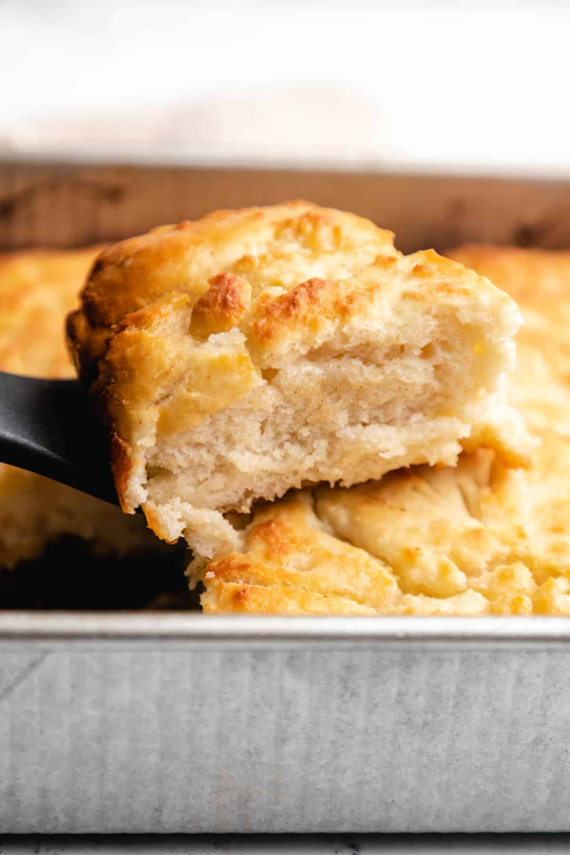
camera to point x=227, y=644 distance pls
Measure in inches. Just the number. 9.4
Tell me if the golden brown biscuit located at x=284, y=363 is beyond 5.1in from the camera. yes
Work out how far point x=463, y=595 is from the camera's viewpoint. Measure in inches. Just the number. 10.6
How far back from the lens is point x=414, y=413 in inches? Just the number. 11.3
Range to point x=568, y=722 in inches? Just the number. 9.9
